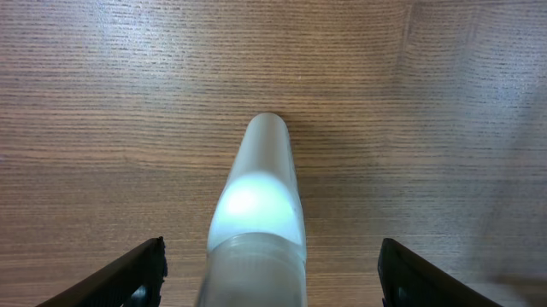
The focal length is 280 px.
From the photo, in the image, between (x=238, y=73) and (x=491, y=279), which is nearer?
(x=238, y=73)

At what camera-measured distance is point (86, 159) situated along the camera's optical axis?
17.7cm

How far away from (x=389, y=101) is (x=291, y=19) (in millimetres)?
74

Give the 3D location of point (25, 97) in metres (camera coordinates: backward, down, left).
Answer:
(-0.163, -0.034, 0.148)

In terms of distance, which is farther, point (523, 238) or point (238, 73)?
point (523, 238)

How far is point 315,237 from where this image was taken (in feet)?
0.649

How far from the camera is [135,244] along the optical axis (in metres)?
0.200

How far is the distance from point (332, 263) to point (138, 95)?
0.175 meters

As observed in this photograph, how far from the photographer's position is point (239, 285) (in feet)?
0.218

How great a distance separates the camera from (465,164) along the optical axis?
0.585 ft

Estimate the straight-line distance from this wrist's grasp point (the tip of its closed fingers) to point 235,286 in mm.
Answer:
30

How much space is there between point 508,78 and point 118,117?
0.232m

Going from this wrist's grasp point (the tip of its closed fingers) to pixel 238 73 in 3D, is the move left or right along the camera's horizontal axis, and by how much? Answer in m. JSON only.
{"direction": "left", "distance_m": 0.020}

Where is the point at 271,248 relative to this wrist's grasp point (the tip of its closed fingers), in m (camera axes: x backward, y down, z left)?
(0.019, -0.008, 0.000)

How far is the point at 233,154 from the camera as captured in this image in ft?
0.577

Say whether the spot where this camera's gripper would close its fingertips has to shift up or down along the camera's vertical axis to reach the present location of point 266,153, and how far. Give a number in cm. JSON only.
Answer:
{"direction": "up", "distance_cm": 3.4}

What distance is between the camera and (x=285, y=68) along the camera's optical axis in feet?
0.518

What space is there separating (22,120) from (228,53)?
134 millimetres

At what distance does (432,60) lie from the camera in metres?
0.156

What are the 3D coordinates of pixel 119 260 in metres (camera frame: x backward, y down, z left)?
(-0.075, 0.029, 0.042)

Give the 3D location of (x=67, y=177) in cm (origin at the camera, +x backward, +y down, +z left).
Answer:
(-18.1, 1.6, 13.7)

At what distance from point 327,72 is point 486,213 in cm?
15.0

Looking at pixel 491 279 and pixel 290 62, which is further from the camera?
pixel 491 279

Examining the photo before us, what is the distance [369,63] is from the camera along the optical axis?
0.157 m

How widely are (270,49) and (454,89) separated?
0.110 meters
